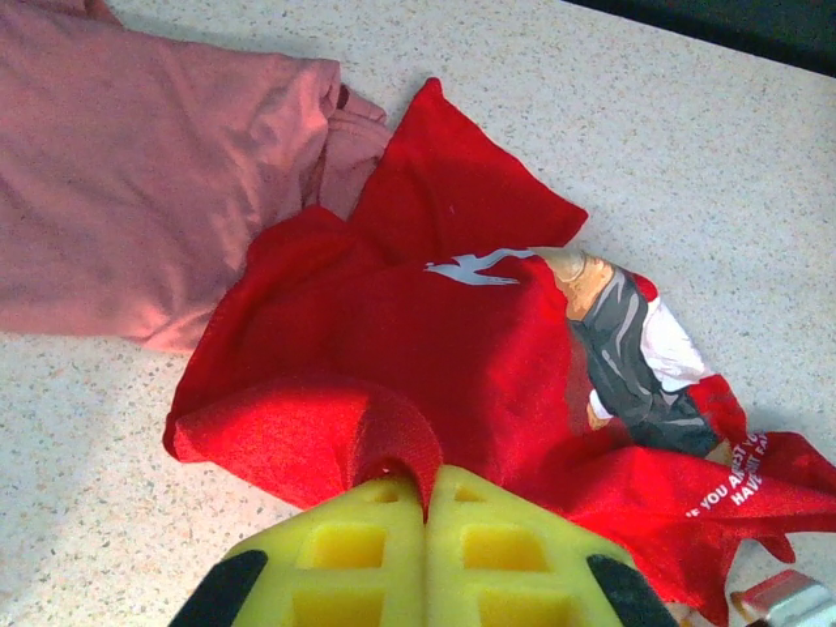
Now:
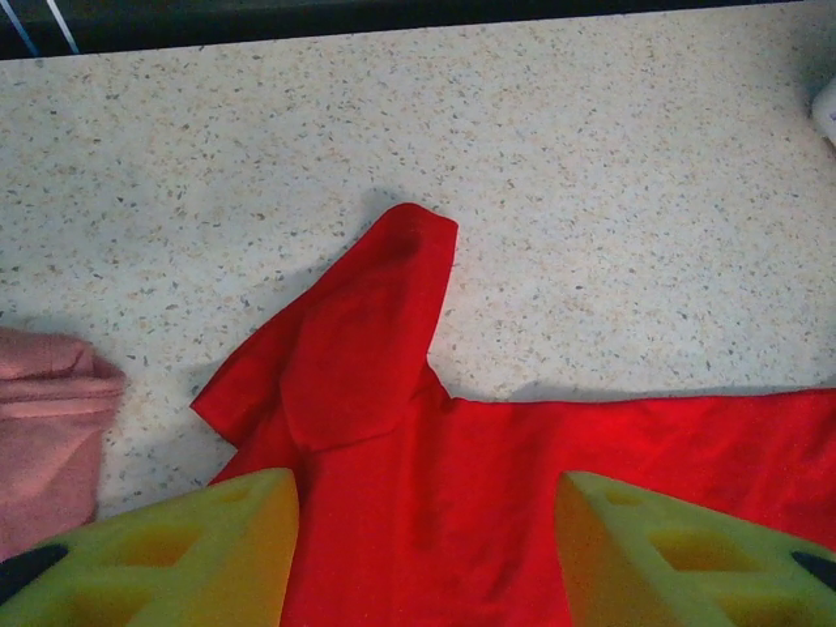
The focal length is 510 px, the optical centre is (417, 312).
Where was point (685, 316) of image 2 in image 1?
[712, 258]
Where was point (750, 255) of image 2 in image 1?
[774, 243]
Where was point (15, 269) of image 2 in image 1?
[355, 63]
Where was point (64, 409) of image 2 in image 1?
[370, 137]
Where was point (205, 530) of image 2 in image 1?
on the gripper
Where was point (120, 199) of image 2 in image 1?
[416, 48]
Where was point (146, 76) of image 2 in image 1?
out of view
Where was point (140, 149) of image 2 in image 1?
[434, 25]
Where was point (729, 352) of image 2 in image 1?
[732, 292]
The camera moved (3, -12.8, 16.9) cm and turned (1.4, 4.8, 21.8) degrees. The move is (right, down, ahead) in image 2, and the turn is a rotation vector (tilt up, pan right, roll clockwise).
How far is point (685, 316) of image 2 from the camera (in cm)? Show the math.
Match in image 1: (712, 258)
Lens distortion: small
With the camera's turn undone = (712, 258) rotated by (-1.4, -4.8, -21.8) degrees = (621, 179)
Shift in y = 179 - 316 = -137 px
Pixels from centre = 179 - 312 = -133 px
Depth = (focal length * move down - pixels from centre * move ahead) / shift = (510 * (-12.8) - (-133) * 16.9) / (-137) = (-6528 - (-2247.7)) / (-137) = -4280.3 / (-137) = 31.2 cm
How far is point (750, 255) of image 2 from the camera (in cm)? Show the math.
Match in image 1: (774, 243)
Lens distortion: small
With the camera's turn undone = (774, 243) rotated by (-1.4, -4.8, -21.8) degrees = (668, 146)
Shift in y = 146 - 255 = -109 px
Pixels from centre = 146 - 312 = -166 px
Depth = (focal length * move down - pixels from centre * move ahead) / shift = (510 * (-12.8) - (-166) * 16.9) / (-109) = (-6528 - (-2805.4)) / (-109) = -3722.6 / (-109) = 34.2 cm
